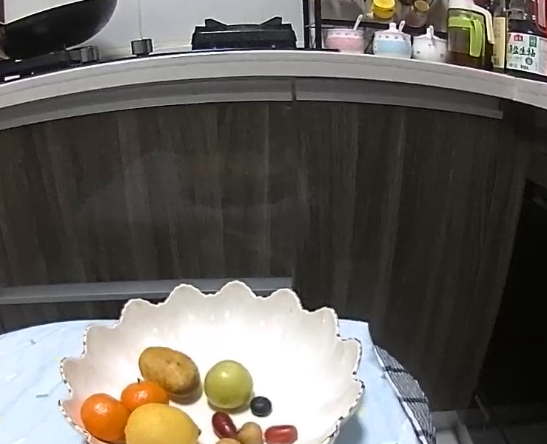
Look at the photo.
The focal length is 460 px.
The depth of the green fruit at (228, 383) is 40.3 centimetres.
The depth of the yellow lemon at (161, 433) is 32.8 centimetres.
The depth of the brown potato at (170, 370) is 42.2 centimetres.
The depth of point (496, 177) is 73.9 centimetres.
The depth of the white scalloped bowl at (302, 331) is 47.7 centimetres.
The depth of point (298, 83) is 67.9 centimetres.
